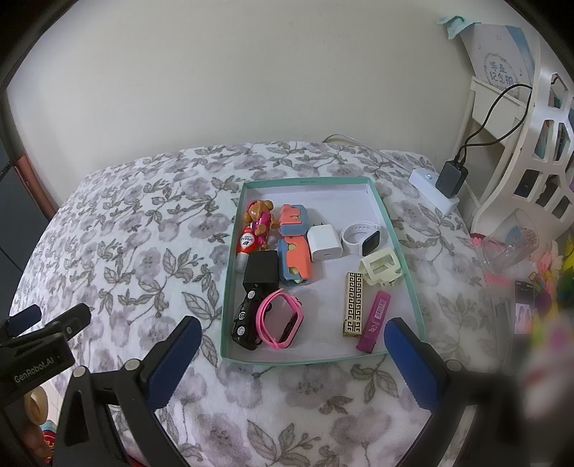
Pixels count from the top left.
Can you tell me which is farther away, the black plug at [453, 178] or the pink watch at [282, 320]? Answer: black plug
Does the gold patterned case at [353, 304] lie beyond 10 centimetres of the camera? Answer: yes
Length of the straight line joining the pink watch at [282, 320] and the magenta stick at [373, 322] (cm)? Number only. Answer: 11.0
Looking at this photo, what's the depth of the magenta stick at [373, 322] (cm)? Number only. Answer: 23.9
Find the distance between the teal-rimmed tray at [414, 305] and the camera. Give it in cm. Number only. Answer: 23.4
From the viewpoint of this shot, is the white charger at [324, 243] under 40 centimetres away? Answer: yes
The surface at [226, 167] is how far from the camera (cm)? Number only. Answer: 45.9
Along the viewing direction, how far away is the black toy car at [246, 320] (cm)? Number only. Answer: 22.8
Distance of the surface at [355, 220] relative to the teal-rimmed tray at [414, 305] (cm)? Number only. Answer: 17.0
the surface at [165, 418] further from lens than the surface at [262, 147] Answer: no
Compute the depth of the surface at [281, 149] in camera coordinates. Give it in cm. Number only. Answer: 49.0
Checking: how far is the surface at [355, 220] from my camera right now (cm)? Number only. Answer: 34.7
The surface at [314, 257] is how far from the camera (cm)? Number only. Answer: 29.4
